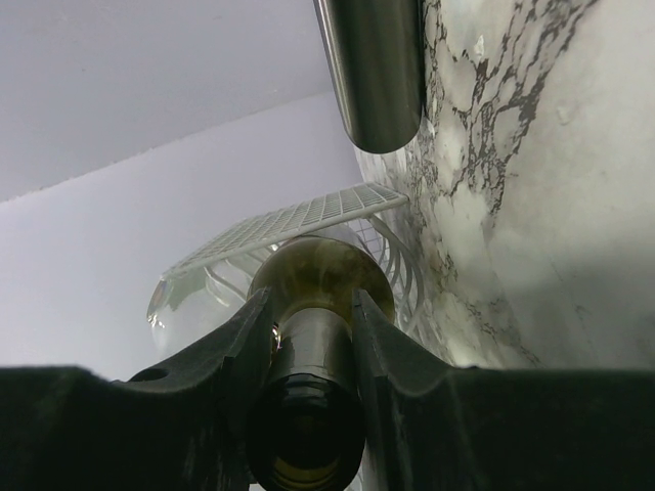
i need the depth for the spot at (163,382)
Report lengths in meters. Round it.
~0.07 m.
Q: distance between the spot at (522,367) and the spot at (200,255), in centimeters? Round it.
~21 cm.
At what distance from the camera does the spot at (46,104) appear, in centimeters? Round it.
~55 cm.
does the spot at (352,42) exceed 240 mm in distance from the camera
Nope.
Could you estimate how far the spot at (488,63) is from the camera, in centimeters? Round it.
~8 cm.
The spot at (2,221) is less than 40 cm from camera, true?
Nope.
